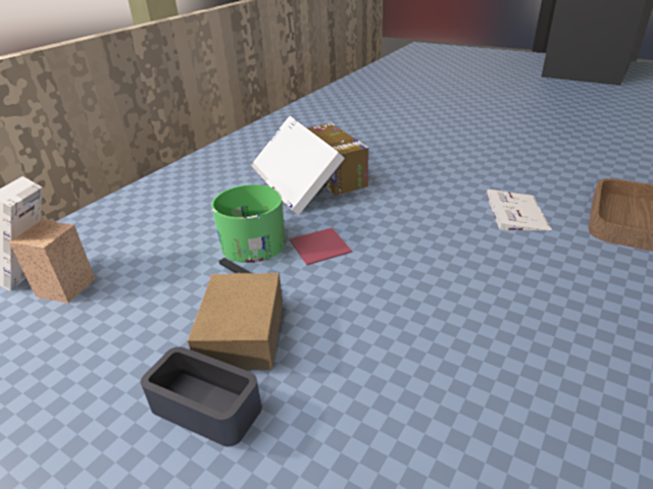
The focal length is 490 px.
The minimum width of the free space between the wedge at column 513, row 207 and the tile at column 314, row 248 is 200 mm.
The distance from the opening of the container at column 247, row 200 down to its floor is 61 mm.
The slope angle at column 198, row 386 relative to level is 1°.
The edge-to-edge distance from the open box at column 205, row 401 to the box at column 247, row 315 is 5 mm.
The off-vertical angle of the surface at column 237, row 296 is 90°.
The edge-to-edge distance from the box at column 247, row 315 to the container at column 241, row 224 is 73 mm.
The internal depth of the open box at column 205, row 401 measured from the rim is 29 mm.
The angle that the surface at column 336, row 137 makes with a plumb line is 90°.
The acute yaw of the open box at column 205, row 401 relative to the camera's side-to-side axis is 26°.
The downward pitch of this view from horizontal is 34°.
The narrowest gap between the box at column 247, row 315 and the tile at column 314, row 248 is 70 mm.
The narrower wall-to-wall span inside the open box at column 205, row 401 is 37 mm.
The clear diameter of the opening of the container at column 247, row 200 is 82 mm.
